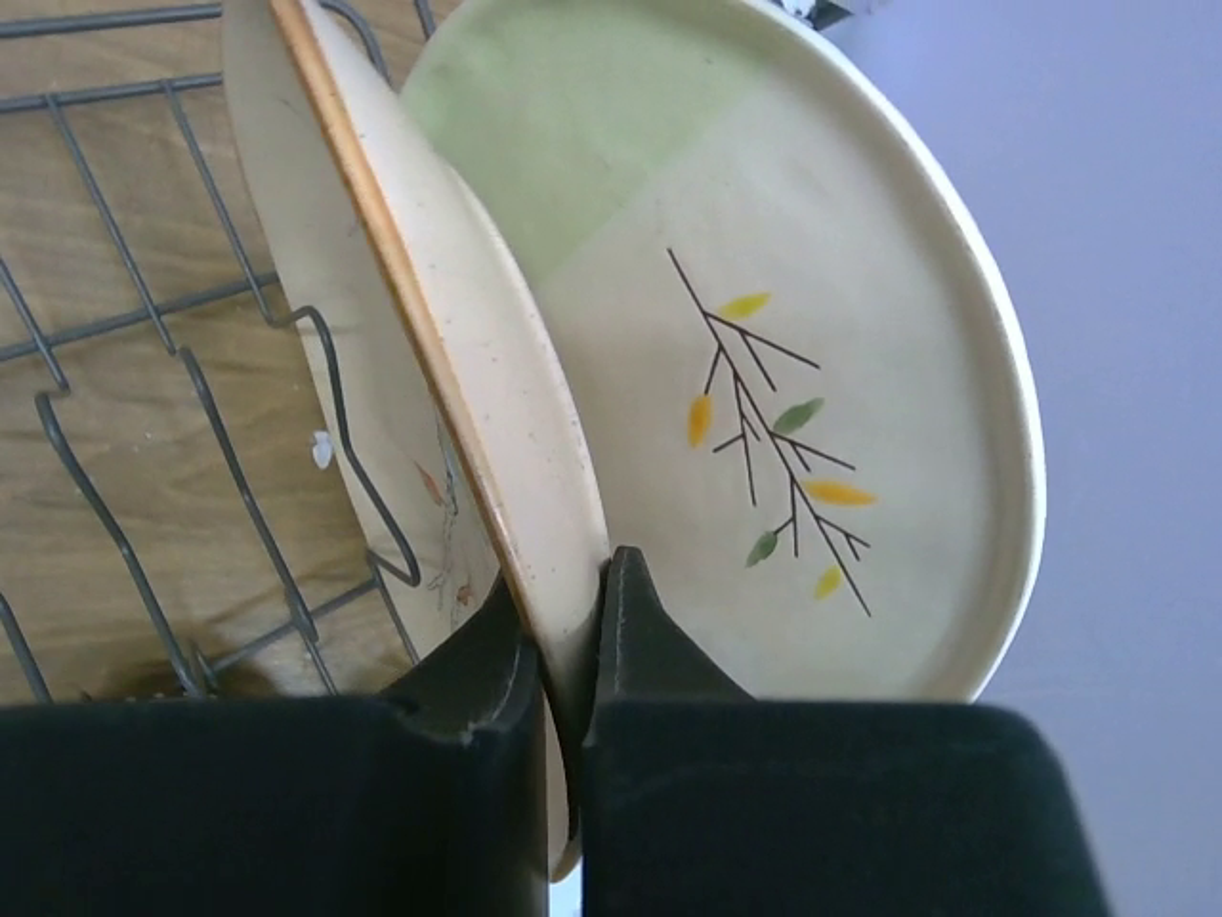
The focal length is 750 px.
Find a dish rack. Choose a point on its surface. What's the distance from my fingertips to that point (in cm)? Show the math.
Where the fingertips would meet: at (585, 561), depth ≈ 14.9 cm
Dish rack: at (197, 669), depth ≈ 25.6 cm
Forward = object depth - fingertip depth = 25.6 - 14.9 = 10.7 cm
Right of the fingertips ≈ -13.8 cm
Down from the fingertips ≈ 5.2 cm
Distance = √(forward² + right² + down²) = √(10.7² + (-13.8)² + 5.2²) = 18.2 cm
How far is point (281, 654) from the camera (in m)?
0.271
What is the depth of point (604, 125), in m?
0.160
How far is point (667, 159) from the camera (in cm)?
15.4
